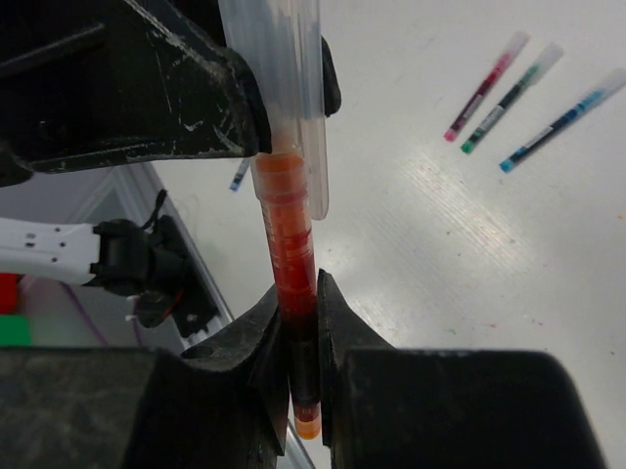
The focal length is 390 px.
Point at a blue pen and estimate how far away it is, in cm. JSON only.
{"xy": [562, 121], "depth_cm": 38.0}
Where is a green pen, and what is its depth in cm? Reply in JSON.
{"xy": [509, 98], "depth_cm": 41.2}
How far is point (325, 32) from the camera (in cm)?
56.2
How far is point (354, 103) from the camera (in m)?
0.510
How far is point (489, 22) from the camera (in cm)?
44.8
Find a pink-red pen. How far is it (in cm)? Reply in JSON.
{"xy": [484, 88], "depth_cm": 42.7}
